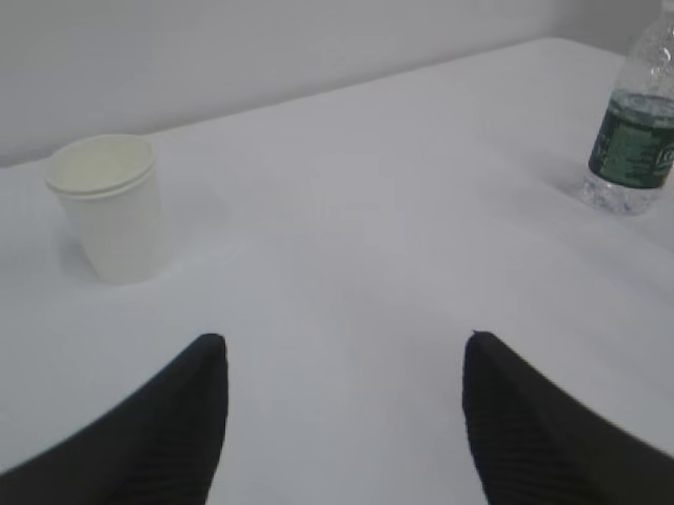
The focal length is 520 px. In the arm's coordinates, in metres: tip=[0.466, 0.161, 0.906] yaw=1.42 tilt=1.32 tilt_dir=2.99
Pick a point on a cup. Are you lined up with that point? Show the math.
Cup: pixel (108, 162)
Going straight down, the gripper lands: below the picture
Gap right in the picture ≈ -0.166 m
Gap up in the picture ≈ 0.252 m
Picture right, in the arm's axes = (cos(yaw), sin(yaw)) = (cos(1.42), sin(1.42)) = (0.150, 0.989)
Picture up, in the arm's axes = (-sin(yaw), cos(yaw)) = (-0.989, 0.150)
Move = gap right × picture right + gap up × picture up = -0.166 × (0.150, 0.989) + 0.252 × (-0.989, 0.150) = (-0.274, -0.126) m
New position = tip + move = (0.466, 0.161) + (-0.274, -0.126) = (0.192, 0.035) m
Distance to move = √((-0.274)² + (-0.126)²) = 0.302 m
Lined up (within 0.02 m)? 0.302 ≥ 0.02, so no
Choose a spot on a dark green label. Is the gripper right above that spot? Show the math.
Dark green label: pixel (633, 153)
Going straight down, the gripper lands: below the picture
Gap right in the picture ≈ 0.222 m
Gap up in the picture ≈ 0.283 m
Picture right, in the arm's axes = (cos(yaw), sin(yaw)) = (cos(1.42), sin(1.42)) = (0.150, 0.989)
Picture up, in the arm's axes = (-sin(yaw), cos(yaw)) = (-0.989, 0.150)
Move = gap right × picture right + gap up × picture up = 0.222 × (0.150, 0.989) + 0.283 × (-0.989, 0.150) = (-0.247, 0.262) m
New position = tip + move = (0.466, 0.161) + (-0.247, 0.262) = (0.219, 0.423) m
Distance to move = √((-0.247)² + 0.262²) = 0.360 m
Lined up (within 0.02 m)? 0.360 ≥ 0.02, so no
